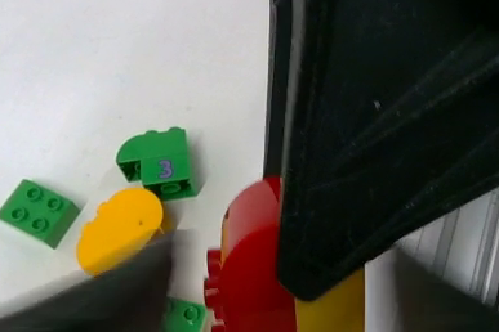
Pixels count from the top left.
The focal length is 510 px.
1. Suppose another picture is butted against this photo's right edge. Is the oval yellow brick seen at (129, 219) nearer that shared border than the opposite edge?
no
2. If the green square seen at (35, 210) were knocked straight sideways toward the farther of the photo's left and right edges, which edge would it head for, right or left?
right
3. To move the oval yellow brick seen at (129, 219) off the picture by the shortest route, should it be slid left or right?
left
4. Suppose the green square gets flicked horizontally so it crosses the whole picture before leaving. Does it go right or left?
right
